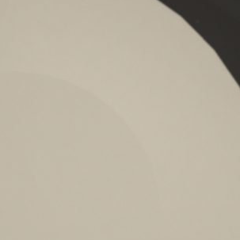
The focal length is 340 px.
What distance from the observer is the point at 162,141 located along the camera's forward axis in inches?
6.84

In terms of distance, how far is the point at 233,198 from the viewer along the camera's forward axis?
169 mm

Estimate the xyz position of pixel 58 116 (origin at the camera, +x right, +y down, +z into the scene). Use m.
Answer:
(-0.032, -0.002, 0.177)

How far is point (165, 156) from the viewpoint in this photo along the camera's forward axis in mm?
174

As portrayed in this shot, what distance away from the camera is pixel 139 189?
177 millimetres

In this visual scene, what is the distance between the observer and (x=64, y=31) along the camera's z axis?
17.0 cm

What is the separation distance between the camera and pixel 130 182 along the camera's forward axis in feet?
0.580

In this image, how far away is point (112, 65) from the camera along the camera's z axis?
0.171 metres

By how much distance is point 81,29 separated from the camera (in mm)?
170

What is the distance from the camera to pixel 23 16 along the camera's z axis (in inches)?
6.68
